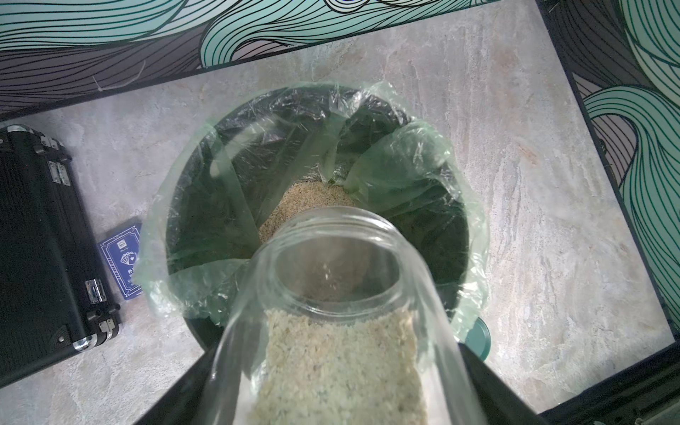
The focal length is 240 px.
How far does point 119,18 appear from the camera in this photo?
328mm

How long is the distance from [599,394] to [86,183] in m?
0.919

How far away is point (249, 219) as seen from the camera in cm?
23.3

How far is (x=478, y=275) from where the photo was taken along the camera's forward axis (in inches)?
6.11

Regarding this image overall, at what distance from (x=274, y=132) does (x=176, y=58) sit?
0.373 m

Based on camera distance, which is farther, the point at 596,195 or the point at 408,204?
the point at 596,195

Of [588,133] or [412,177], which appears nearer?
[412,177]

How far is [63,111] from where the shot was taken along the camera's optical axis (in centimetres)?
38.7

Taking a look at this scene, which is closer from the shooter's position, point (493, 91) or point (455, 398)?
point (455, 398)

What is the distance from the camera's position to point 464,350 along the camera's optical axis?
3.47 inches

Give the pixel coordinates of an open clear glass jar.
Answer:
(339, 265)

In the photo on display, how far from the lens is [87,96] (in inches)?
15.98

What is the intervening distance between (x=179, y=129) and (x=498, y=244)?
1.924 feet

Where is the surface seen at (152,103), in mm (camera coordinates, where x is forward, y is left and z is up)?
(401, 308, 179)

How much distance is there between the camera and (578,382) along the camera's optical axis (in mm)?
414

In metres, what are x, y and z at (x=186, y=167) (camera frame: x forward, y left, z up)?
(0.151, 0.094, 0.029)

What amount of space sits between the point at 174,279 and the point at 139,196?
0.339 meters

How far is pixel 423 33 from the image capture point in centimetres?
46.2
